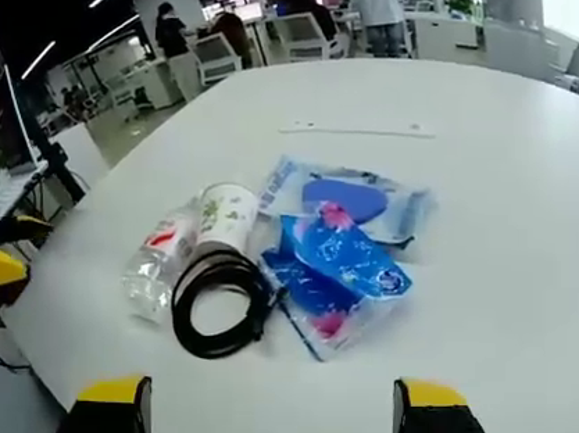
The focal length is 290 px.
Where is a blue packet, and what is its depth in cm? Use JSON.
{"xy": [343, 283], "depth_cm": 22.8}
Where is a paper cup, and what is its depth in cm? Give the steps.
Location: (229, 206)
Edges: (199, 212), (254, 221)
Apparent size = √((254 − 199)² + (221 − 212)²) = 56 px
Real size ≈ 6.2 cm
Distance from the camera = focal length × real size ÷ apparent size = 290 × 6.2 ÷ 56 = 32.1 cm
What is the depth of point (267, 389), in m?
0.230
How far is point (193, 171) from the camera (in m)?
0.519
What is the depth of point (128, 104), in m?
4.066
